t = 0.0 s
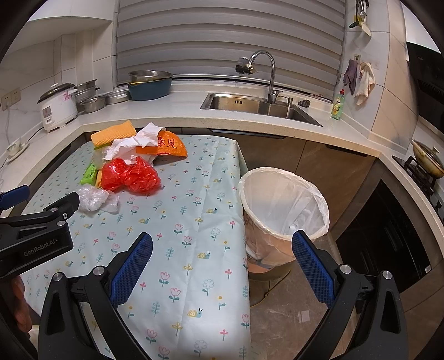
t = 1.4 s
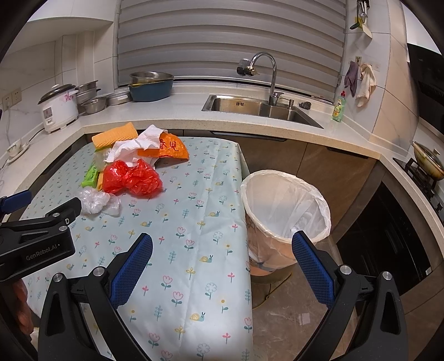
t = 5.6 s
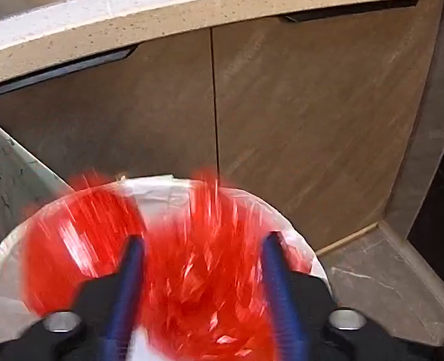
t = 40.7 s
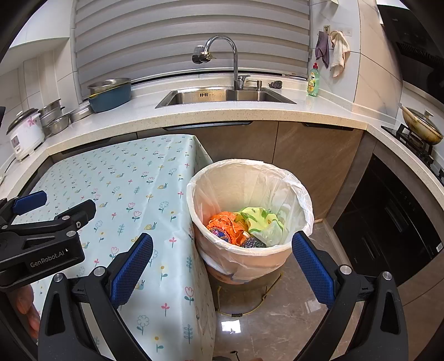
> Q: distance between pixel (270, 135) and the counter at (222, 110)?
20.5 cm
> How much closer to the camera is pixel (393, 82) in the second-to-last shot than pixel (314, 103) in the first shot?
30.4 cm
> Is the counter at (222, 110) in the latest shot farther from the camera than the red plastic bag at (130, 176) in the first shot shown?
yes
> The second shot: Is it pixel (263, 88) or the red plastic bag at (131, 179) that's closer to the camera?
the red plastic bag at (131, 179)
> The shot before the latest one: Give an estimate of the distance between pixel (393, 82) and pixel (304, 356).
75.7 cm
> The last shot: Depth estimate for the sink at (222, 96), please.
90.8 cm
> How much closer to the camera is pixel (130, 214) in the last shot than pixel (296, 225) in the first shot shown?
22.9 cm
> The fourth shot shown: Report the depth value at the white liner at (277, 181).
40.4 cm
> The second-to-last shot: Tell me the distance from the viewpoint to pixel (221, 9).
45.8 cm
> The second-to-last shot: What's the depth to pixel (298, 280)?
9.9 cm
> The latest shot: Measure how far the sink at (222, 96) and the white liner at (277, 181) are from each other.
73.4 cm
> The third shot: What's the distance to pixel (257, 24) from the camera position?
50.8 cm
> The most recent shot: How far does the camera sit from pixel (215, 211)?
46.0 cm
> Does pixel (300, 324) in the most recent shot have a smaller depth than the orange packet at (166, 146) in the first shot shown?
no
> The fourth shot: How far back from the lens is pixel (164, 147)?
45.7 cm
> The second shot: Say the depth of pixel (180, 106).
72.6 cm
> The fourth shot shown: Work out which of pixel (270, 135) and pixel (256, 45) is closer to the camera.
pixel (270, 135)
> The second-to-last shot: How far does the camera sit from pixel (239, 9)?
46.8 cm
